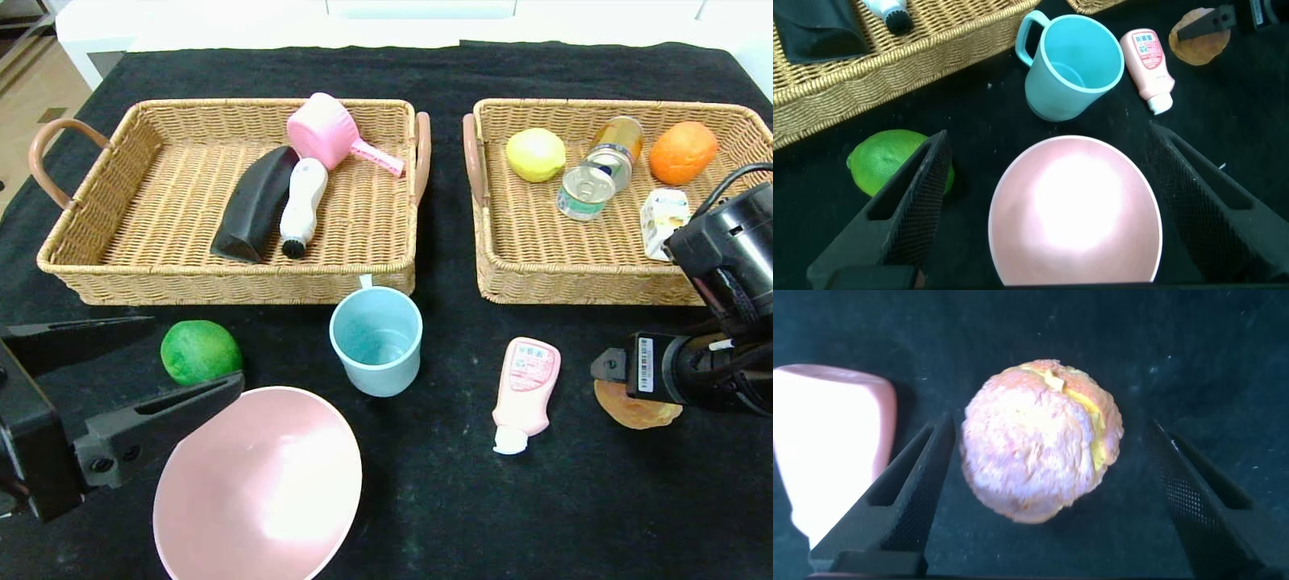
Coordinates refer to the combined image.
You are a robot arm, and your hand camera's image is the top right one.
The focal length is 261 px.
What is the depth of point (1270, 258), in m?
0.06
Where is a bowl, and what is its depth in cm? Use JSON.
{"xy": [1075, 213], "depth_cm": 27.4}
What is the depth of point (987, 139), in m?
0.29
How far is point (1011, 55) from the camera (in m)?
0.32
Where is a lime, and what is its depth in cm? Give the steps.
Pixel: (894, 161)
Edge pixels: (855, 182), (903, 129)
Size in the image = √((903 − 855)² + (182 − 129)²) = 72 px
True size ≈ 5.5 cm
Depth = focal length × true size ÷ size in the image = 261 × 5.5 ÷ 72 = 19.9 cm
